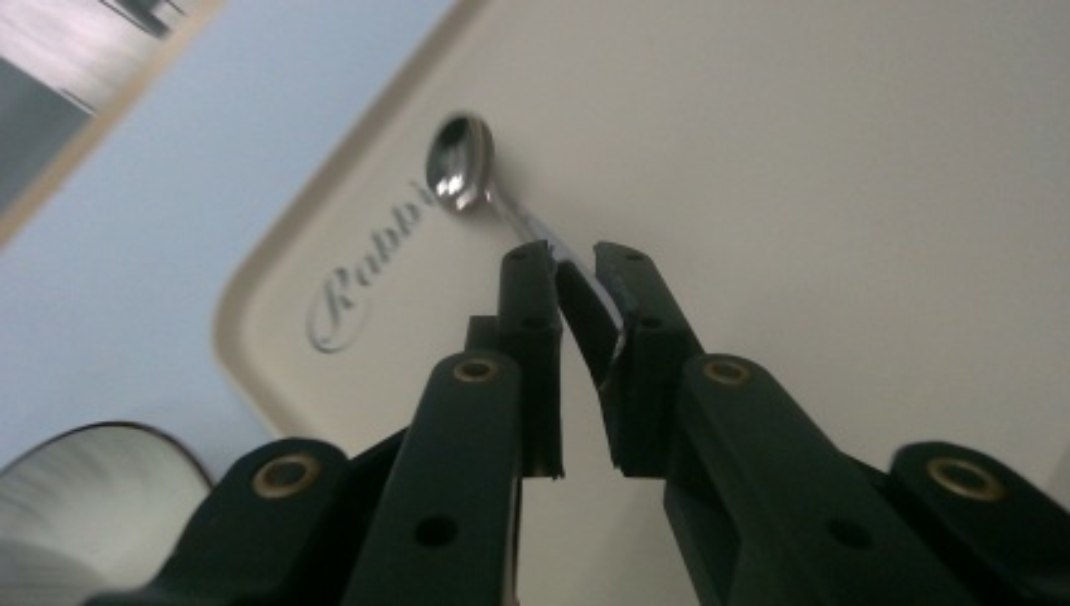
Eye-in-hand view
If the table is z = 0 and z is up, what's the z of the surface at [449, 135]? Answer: 1.9 cm
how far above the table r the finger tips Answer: 7.1 cm
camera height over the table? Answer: 16.2 cm
